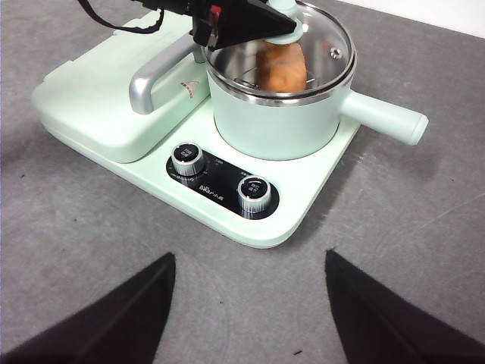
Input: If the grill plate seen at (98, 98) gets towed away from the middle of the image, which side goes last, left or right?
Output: Right
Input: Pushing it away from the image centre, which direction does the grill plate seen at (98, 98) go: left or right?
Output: Left
